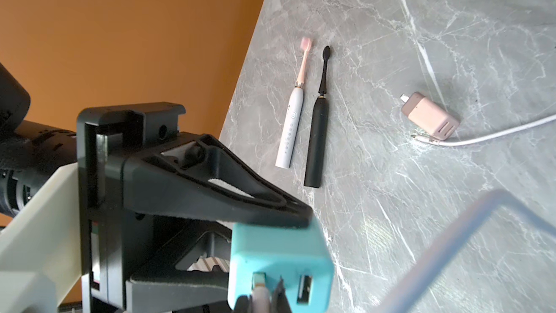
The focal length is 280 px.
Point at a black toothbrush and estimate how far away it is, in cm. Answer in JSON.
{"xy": [322, 106], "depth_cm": 44.9}
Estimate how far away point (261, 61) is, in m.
0.632
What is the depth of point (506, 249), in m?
0.268
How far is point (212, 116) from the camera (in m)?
0.741
